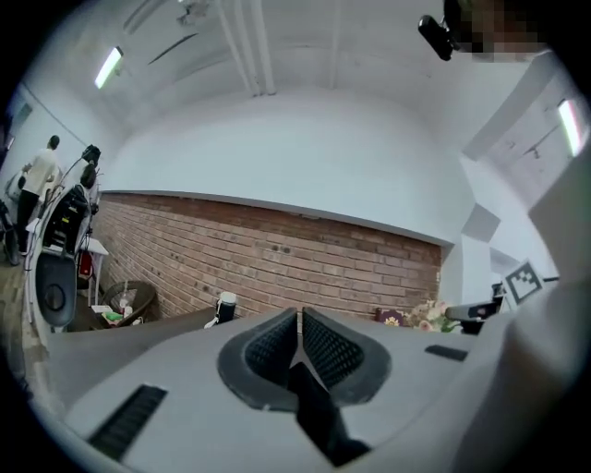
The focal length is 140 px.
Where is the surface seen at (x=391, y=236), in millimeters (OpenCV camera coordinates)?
(597, -2, 793)

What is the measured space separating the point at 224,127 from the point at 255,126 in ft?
1.060

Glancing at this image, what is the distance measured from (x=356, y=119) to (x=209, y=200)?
1.388 m

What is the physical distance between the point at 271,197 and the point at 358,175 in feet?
1.771

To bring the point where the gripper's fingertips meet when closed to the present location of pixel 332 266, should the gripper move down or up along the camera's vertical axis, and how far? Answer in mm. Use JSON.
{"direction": "down", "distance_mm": 118}

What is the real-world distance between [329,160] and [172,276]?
4.492 ft

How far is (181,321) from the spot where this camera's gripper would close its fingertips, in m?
0.680

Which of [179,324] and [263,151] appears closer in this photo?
[179,324]

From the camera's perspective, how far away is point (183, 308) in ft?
2.412

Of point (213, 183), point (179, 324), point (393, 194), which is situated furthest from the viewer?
point (213, 183)

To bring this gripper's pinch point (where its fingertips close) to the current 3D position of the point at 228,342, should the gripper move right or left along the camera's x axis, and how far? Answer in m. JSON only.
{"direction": "left", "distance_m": 0.041}

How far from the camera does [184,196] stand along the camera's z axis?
90.1cm

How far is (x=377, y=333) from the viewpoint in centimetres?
5.8

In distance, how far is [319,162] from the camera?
0.808 meters

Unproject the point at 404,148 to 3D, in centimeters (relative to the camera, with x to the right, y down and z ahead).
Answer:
(83.1, -69.1, 82.2)

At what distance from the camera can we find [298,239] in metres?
0.825

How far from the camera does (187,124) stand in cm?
112.9

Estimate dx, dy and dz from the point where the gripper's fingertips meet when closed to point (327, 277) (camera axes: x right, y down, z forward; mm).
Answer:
(159, 178, 644)

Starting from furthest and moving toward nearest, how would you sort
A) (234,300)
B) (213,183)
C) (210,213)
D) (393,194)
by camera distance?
(210,213) → (213,183) → (393,194) → (234,300)

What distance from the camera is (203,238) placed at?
866mm

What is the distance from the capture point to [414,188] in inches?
28.46

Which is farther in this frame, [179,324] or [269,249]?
[269,249]

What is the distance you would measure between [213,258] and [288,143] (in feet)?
3.058

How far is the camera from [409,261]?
2.427 feet

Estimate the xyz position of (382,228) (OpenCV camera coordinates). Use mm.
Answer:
(486, -44, 723)

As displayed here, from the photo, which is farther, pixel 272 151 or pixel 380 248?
pixel 272 151

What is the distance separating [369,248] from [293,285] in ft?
1.642
